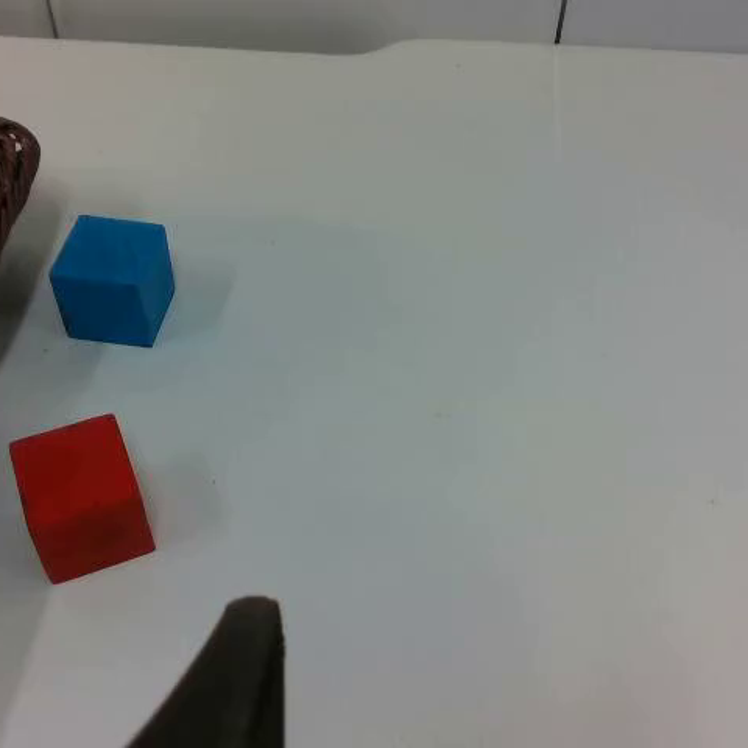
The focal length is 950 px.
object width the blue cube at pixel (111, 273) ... 2.8 inches
